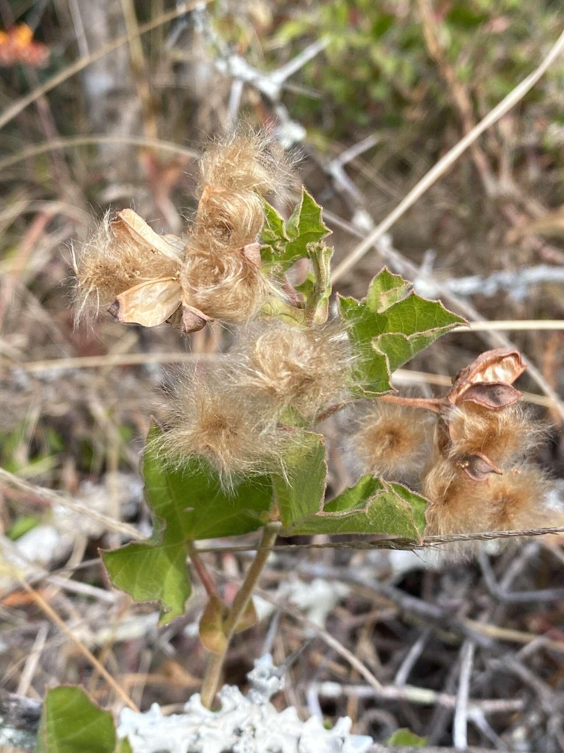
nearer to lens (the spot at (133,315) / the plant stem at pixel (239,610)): spot at (133,315)
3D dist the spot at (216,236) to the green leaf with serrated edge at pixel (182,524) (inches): 2
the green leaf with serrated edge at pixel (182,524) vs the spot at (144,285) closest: spot at (144,285)
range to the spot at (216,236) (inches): 5
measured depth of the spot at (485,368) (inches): 5
